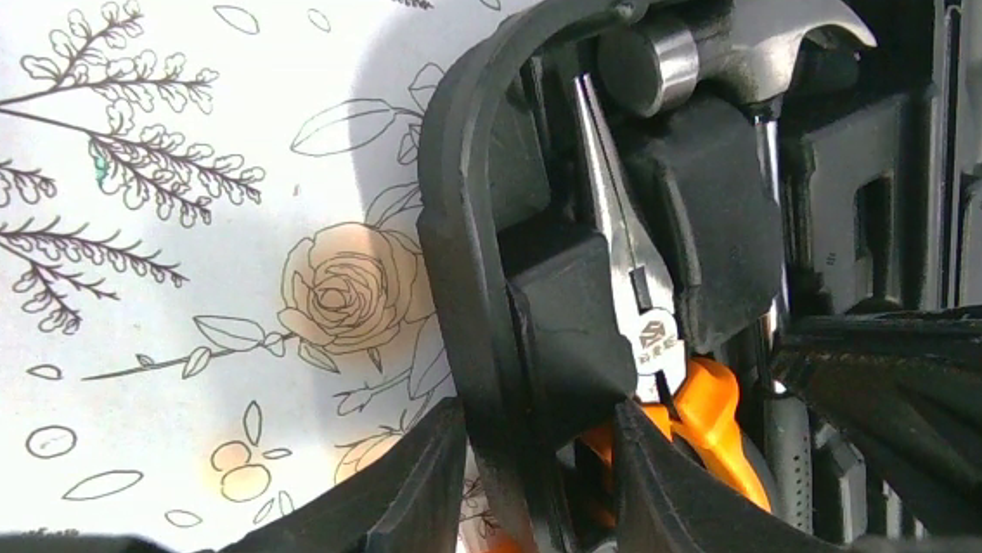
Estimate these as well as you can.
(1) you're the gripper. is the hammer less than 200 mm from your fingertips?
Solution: Yes
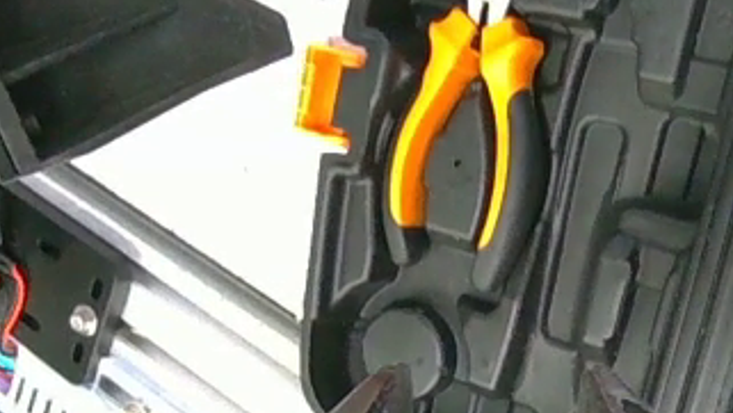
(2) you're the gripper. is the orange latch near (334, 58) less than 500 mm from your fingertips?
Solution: Yes
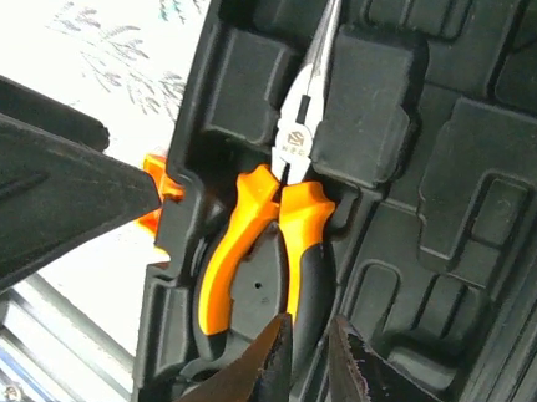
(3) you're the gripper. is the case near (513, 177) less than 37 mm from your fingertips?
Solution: No
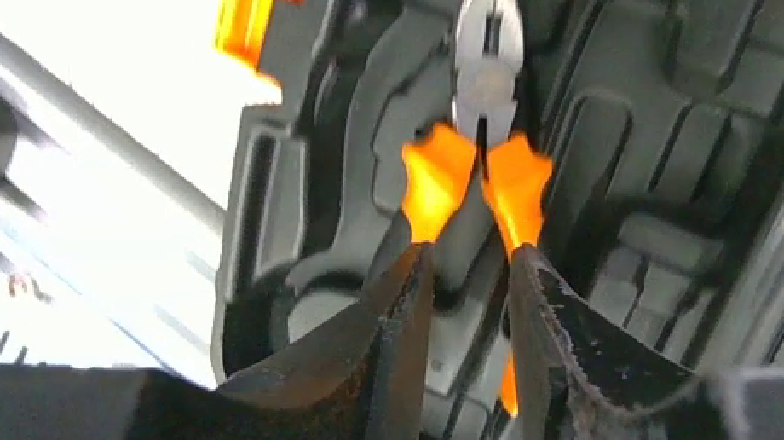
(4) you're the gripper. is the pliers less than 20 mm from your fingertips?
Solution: No
